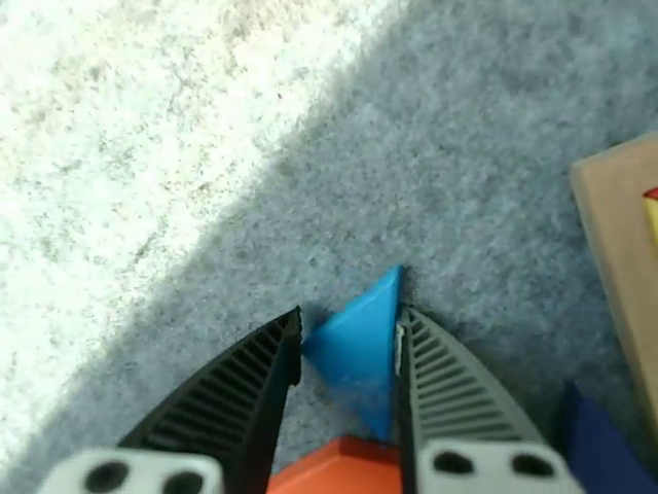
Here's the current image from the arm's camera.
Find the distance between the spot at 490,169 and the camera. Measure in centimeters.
The spot at 490,169 sits about 11.7 centimeters away.
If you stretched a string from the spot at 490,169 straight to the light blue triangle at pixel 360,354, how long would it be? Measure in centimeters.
I get 6.1 centimeters.
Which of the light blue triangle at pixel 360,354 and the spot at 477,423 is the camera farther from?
the light blue triangle at pixel 360,354
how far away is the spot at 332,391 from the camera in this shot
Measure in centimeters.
Somewhere near 13.8 centimeters.
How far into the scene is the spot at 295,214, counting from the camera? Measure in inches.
It's 4.9 inches away.
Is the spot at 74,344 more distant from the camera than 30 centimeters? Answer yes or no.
No
